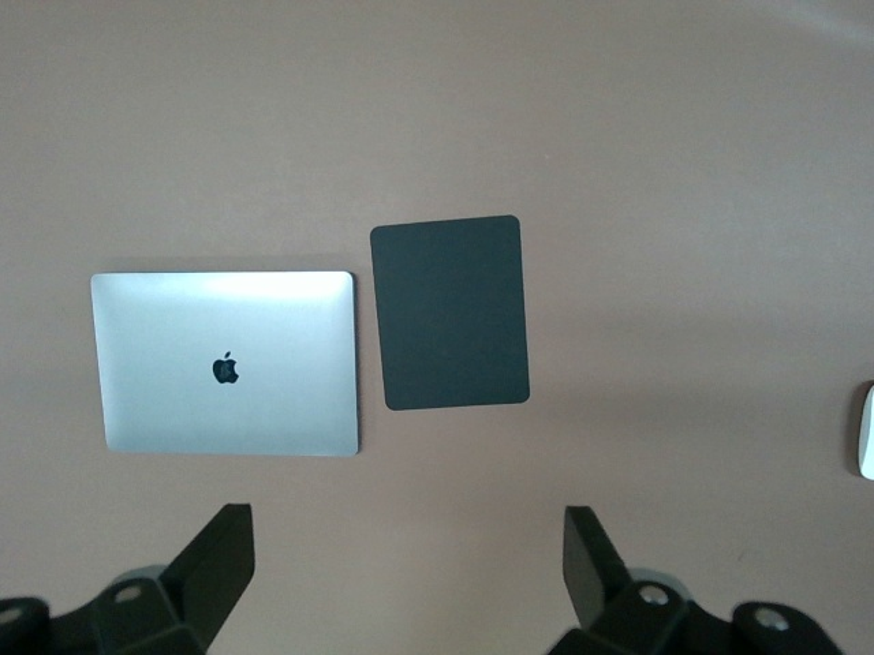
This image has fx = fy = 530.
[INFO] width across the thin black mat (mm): 161
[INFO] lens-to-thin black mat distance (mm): 590
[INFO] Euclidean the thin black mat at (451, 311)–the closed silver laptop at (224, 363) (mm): 266
